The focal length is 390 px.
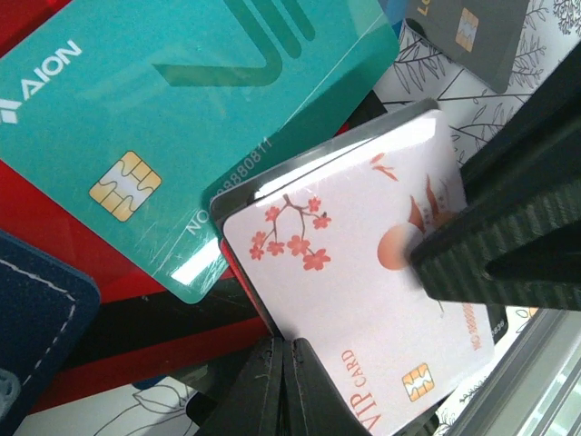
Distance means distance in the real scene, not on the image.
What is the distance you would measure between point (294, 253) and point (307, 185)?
0.051 feet

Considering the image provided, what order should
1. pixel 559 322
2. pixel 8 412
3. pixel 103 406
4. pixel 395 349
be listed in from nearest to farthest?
1. pixel 8 412
2. pixel 103 406
3. pixel 395 349
4. pixel 559 322

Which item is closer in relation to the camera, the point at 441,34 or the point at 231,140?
the point at 231,140

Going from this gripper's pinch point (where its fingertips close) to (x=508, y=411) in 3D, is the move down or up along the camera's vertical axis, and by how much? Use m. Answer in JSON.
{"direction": "down", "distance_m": 0.046}

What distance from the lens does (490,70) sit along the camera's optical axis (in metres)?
0.131

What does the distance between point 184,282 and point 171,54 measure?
4.5cm

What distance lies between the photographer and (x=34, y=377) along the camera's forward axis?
6.2 centimetres

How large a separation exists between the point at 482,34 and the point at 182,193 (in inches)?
4.34

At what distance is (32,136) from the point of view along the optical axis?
2.49 inches

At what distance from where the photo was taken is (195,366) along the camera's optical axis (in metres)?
0.087

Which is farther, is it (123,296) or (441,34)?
(441,34)

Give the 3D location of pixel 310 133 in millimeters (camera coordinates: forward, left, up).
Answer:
(93, -5, 20)

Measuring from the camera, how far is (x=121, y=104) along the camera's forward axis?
0.070 meters

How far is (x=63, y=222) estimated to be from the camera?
2.66 inches

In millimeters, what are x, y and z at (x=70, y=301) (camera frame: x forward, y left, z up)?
(64, 37, -14)

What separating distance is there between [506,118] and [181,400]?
0.448ft

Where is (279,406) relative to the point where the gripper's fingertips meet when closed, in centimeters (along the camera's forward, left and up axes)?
(-2.5, 0.0, 0.0)

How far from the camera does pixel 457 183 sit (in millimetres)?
95

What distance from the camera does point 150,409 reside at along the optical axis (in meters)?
0.084

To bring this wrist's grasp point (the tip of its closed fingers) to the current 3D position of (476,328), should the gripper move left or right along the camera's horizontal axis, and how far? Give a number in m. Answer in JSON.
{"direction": "right", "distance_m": 0.055}

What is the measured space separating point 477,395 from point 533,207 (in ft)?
0.350

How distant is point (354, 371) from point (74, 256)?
7.3 cm

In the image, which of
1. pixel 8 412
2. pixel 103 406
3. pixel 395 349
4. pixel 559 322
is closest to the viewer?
pixel 8 412

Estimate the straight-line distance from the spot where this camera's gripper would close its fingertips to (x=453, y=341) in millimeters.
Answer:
51

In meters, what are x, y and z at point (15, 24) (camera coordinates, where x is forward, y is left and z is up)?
(0.062, 0.045, 0.032)

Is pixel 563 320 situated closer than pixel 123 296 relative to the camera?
No

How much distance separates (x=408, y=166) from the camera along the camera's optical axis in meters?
0.089
